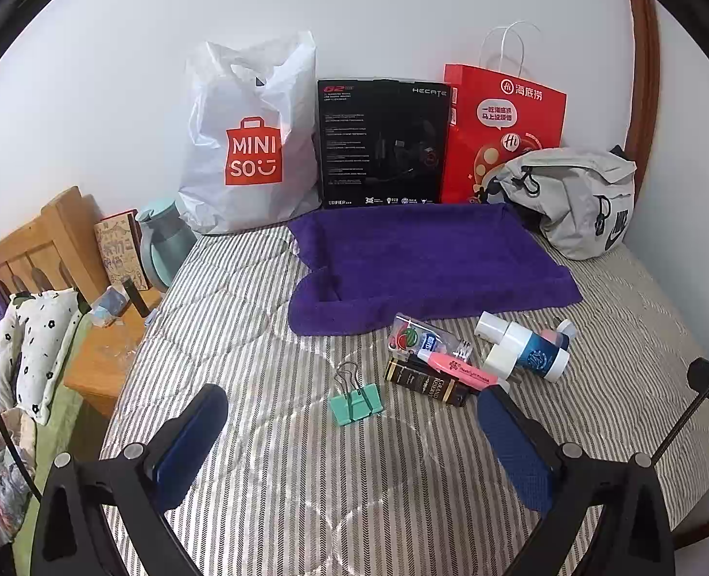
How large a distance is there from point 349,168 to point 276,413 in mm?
390

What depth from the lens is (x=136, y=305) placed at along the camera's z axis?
0.550 meters

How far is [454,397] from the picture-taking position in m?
0.239

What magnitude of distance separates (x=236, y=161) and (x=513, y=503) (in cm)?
51.3

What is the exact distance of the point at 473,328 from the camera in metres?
0.311

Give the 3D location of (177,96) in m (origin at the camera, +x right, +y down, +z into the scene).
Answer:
(-0.351, -0.388, 0.424)

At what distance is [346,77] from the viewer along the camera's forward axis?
0.403m

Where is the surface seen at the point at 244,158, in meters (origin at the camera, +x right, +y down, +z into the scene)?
(-0.158, -0.188, 0.379)

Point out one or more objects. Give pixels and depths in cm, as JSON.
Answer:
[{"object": "mint-green metal binder clip", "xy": [357, 403], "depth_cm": 23.6}]

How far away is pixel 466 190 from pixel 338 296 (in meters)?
0.312

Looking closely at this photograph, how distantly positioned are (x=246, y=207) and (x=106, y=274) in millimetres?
562

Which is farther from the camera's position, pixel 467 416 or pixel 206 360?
pixel 206 360

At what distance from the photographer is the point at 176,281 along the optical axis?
38.9 centimetres

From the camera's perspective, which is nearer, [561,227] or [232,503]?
[232,503]

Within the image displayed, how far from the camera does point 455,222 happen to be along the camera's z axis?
0.464 meters

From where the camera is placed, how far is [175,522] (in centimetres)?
15.3

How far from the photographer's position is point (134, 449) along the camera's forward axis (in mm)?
58

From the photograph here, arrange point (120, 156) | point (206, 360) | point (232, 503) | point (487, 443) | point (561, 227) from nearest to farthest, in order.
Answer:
point (232, 503)
point (487, 443)
point (206, 360)
point (561, 227)
point (120, 156)
